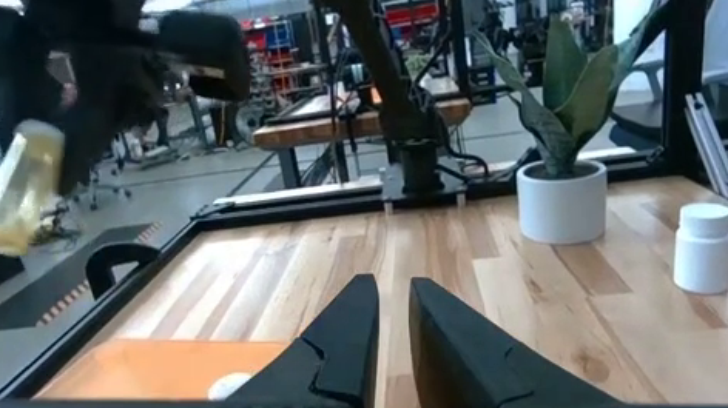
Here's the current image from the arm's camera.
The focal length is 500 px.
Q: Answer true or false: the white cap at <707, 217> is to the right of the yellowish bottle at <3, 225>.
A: True
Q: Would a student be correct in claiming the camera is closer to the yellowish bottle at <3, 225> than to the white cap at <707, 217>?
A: Yes
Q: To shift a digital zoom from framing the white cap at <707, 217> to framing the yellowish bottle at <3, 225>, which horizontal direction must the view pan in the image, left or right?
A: Left
